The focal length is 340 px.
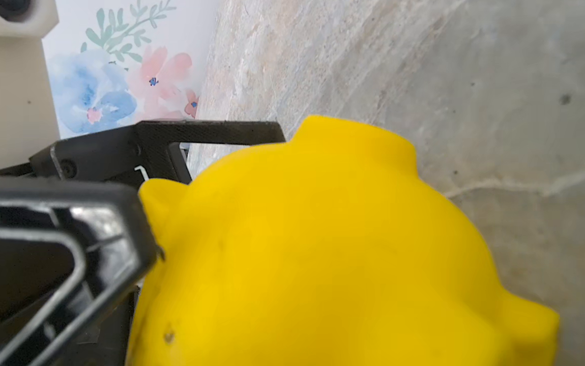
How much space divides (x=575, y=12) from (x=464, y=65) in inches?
1.20

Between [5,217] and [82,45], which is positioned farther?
[82,45]

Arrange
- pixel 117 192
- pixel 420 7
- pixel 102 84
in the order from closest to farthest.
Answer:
pixel 117 192, pixel 420 7, pixel 102 84

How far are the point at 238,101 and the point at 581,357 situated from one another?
11.29 inches

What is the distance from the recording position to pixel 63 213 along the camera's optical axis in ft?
0.195

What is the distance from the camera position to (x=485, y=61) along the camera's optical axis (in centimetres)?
12.1

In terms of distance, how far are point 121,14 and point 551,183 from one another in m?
0.482

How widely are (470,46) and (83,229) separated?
13.0 cm

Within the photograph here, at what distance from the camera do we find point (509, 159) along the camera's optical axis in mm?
113

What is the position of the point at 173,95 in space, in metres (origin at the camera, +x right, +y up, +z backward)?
(-0.184, 0.124, -0.501)

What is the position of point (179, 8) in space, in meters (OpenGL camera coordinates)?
(-0.157, 0.222, -0.451)

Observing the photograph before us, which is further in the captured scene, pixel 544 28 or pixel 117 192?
pixel 544 28

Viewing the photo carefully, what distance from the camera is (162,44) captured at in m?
0.462

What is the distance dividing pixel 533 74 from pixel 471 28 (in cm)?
2.8

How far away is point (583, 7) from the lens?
101 millimetres

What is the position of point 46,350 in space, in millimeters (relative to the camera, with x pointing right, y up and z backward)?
(-51, -32, -64)

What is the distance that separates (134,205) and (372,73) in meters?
0.136

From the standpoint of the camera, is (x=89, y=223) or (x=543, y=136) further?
(x=543, y=136)

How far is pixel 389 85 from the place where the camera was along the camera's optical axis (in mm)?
157

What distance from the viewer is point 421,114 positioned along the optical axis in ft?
0.462

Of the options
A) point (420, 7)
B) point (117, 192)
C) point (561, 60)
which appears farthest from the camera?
point (420, 7)

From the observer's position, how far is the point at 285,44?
24.8cm

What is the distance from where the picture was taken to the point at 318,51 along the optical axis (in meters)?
0.210
